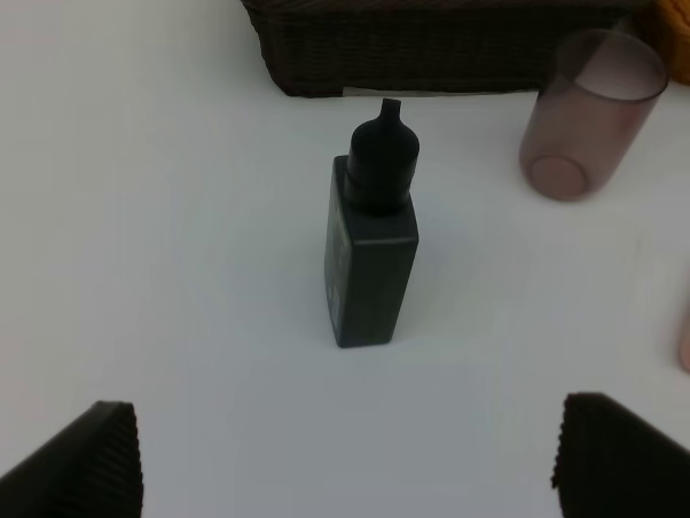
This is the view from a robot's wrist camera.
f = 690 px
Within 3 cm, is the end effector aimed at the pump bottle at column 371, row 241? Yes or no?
no
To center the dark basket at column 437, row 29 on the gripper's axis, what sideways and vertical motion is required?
Approximately 7 cm right and 3 cm up.
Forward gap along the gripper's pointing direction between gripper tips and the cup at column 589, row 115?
Something like 32 cm.
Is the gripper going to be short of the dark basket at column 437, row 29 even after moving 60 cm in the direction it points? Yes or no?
no
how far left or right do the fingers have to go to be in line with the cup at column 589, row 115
That's 16 cm right.
